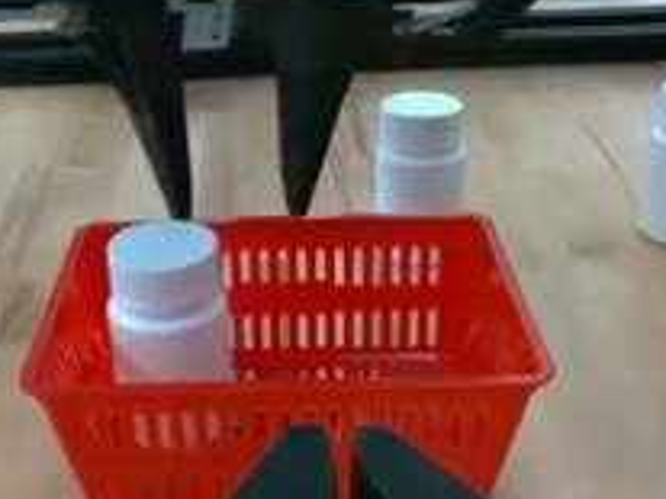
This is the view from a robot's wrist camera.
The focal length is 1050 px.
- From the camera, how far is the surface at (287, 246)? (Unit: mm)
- 397 mm
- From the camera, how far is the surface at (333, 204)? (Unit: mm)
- 562 mm
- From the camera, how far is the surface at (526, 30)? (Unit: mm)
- 777 mm
